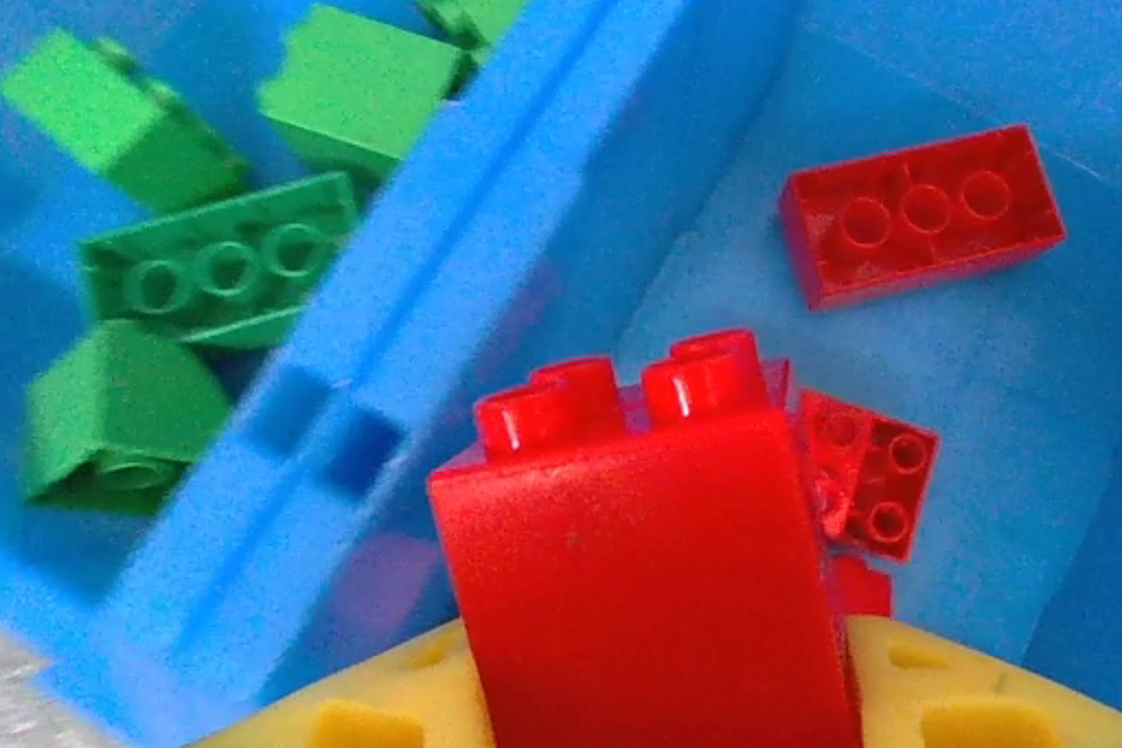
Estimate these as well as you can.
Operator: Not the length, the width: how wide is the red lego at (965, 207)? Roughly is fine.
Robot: 3 cm, roughly.
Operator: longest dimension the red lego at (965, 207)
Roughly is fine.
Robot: Roughly 7 cm.
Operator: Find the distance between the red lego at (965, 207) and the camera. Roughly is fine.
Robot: Roughly 21 cm from the viewpoint.
